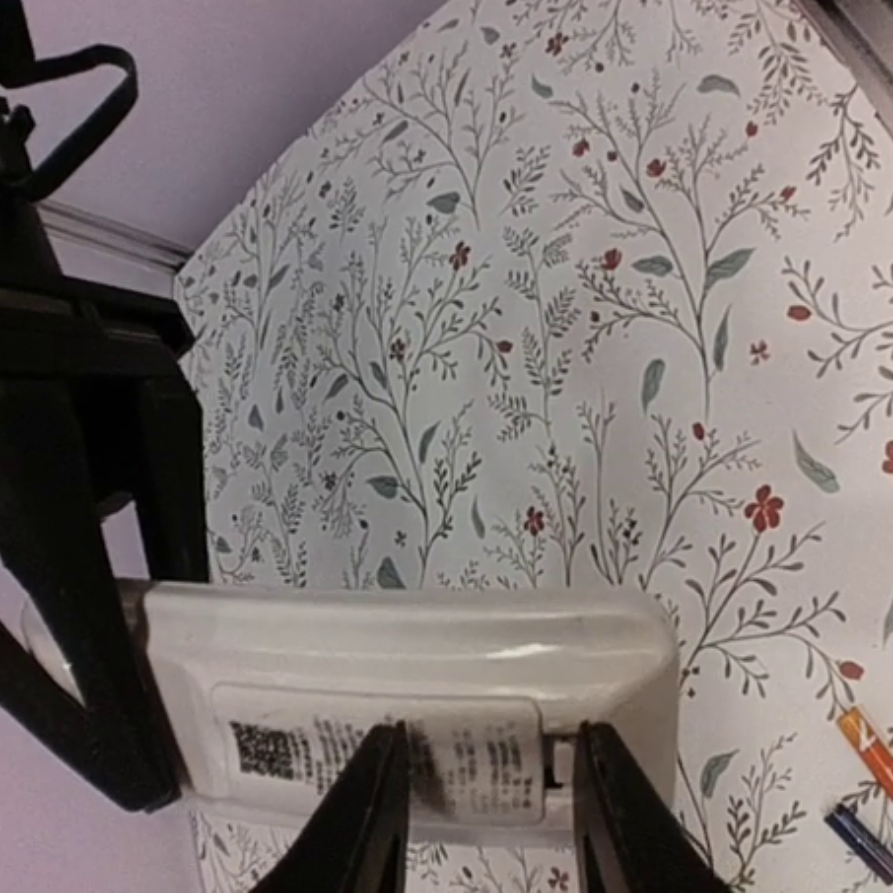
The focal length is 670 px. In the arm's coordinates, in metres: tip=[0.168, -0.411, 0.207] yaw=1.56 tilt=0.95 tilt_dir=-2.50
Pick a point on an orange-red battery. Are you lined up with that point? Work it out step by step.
Orange-red battery: at (860, 734)
Spot straight below the gripper: (491, 758)
Error right in the picture ≈ 0.020 m
Error up in the picture ≈ -0.040 m (measured in the arm's xy plane; from this camera angle, the point appears above the landing spot)
Picture right, in the arm's axes = (cos(yaw), sin(yaw)) = (cos(1.56), sin(1.56)) = (0.011, 1.000)
Picture up, in the arm's axes = (-sin(yaw), cos(yaw)) = (-1.000, 0.011)
Move = error right × picture right + error up × picture up = 0.020 × (0.011, 1.000) + (-0.040) × (-1.000, 0.011) = (0.040, 0.020) m
New position = tip + move = (0.168, -0.411) + (0.040, 0.020) = (0.208, -0.391) m
Distance to move = √(0.040² + 0.020²) = 0.045 m
Lined up (within 0.02 m)? 0.045 ≥ 0.02, so no
